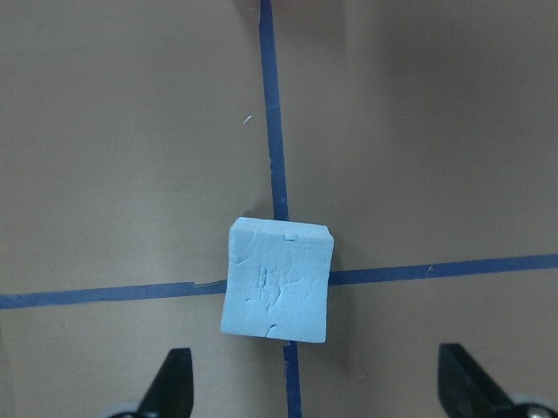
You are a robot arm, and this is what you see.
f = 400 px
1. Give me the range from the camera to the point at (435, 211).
28 cm.
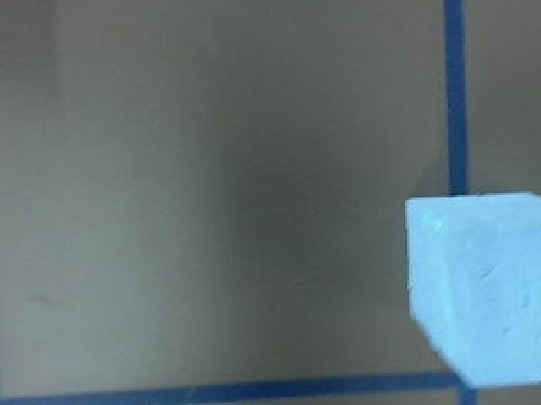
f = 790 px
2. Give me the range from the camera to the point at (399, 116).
41 cm.
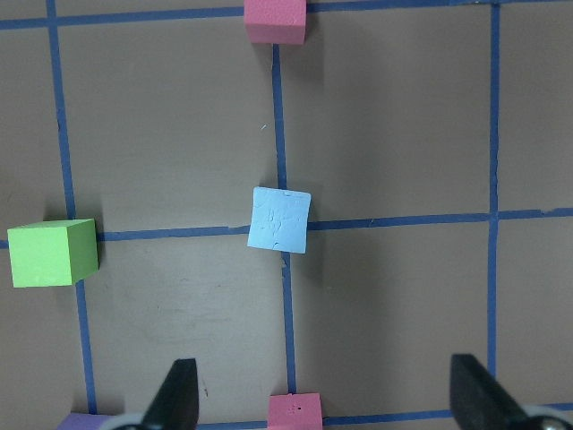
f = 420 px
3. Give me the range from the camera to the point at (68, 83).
45 cm.
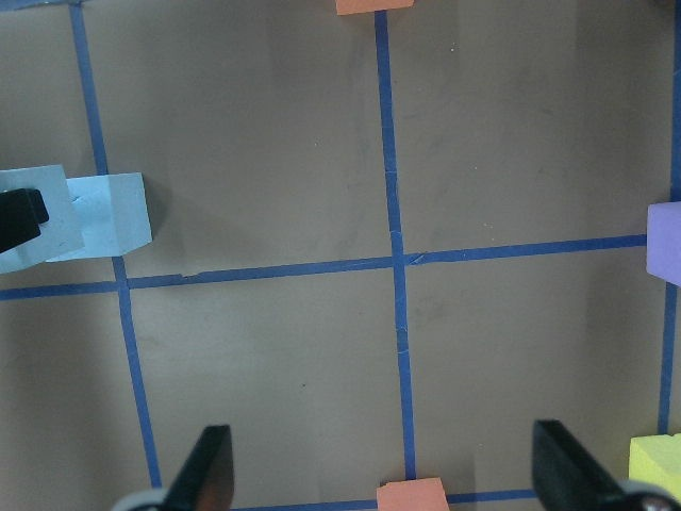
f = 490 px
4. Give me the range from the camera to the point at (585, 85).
40 cm.
